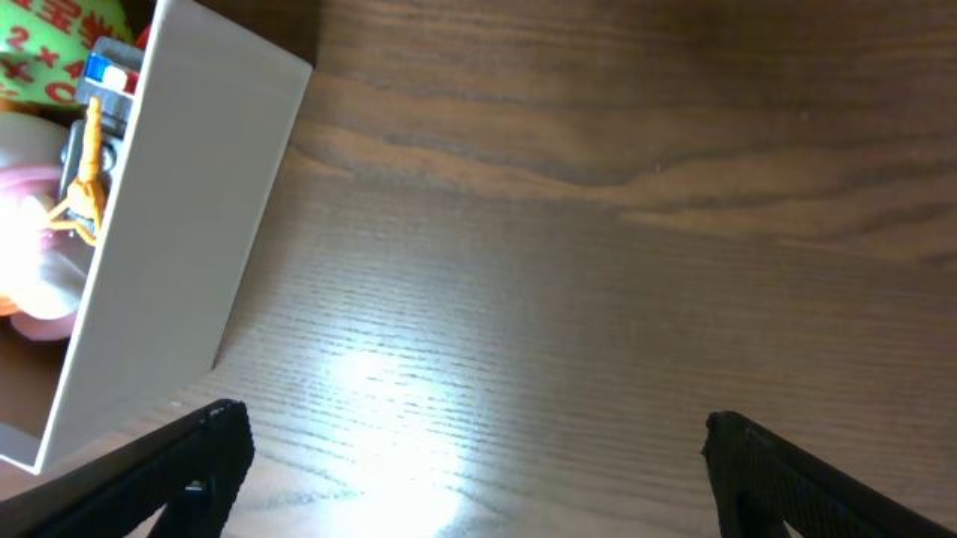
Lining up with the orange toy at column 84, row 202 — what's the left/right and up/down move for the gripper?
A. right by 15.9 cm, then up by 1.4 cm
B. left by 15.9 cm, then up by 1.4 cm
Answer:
B
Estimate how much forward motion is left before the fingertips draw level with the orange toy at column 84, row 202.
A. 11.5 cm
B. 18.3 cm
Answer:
A
